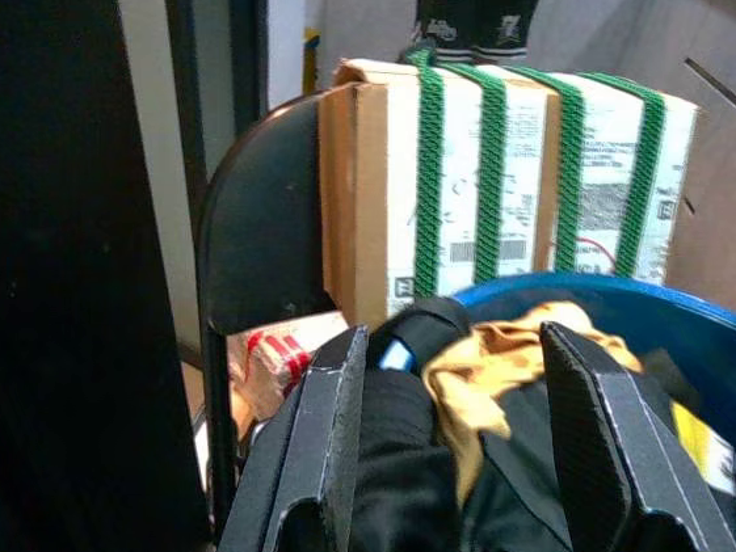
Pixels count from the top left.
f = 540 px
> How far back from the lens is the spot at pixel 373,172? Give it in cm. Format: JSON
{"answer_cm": 31.6}
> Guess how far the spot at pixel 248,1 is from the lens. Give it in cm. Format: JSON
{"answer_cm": 80.7}
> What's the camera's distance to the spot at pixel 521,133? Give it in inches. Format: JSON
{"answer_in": 12.8}
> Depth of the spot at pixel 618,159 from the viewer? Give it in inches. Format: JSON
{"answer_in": 13.6}
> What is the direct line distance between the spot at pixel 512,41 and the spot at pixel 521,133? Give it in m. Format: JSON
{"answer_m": 0.916}
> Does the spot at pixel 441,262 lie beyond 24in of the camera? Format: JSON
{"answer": false}
